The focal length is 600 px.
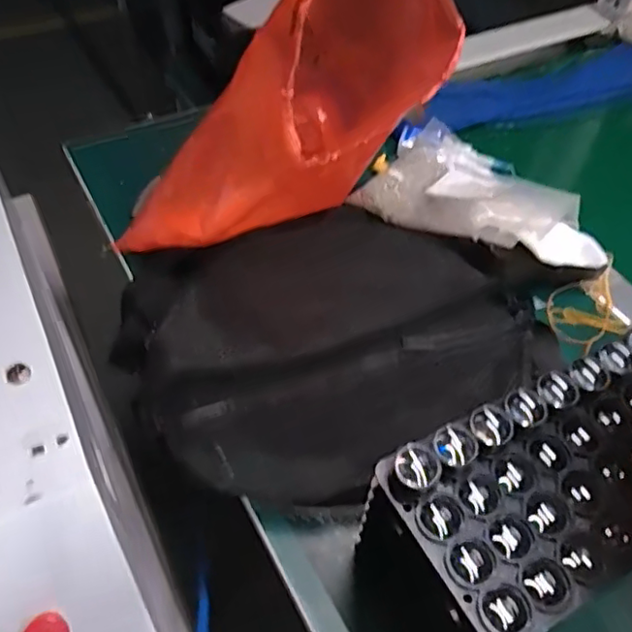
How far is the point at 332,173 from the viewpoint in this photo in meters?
0.488

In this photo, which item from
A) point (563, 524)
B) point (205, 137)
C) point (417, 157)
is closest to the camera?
point (563, 524)

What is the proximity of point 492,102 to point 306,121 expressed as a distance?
31.1 centimetres

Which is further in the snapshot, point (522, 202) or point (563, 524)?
point (522, 202)

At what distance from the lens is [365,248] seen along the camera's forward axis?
0.469 meters

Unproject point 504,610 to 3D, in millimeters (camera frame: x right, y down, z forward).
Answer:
(84, 131, 266)

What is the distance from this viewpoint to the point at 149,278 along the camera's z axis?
516mm

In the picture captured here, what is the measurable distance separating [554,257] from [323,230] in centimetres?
20.1

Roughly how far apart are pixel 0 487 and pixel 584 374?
0.390m

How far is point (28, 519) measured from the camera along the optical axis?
41.4cm

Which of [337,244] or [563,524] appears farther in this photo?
[337,244]

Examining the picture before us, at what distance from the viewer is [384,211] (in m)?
0.571

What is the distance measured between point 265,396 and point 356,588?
0.140 m

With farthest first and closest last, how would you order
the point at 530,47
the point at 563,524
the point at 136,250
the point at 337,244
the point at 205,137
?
1. the point at 530,47
2. the point at 136,250
3. the point at 337,244
4. the point at 205,137
5. the point at 563,524

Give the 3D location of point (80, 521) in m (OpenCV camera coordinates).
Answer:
(-0.166, 0.145, 0.423)

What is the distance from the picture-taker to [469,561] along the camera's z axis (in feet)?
0.934

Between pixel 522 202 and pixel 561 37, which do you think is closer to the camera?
pixel 522 202

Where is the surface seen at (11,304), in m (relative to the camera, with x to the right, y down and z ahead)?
(-0.265, -0.010, 0.520)

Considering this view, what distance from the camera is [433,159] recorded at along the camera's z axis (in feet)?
1.978

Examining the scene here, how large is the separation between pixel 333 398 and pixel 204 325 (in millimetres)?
108

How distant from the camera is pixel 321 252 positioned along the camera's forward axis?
0.467m

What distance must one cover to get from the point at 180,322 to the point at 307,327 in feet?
0.307

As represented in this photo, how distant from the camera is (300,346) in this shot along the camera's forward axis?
17.37 inches
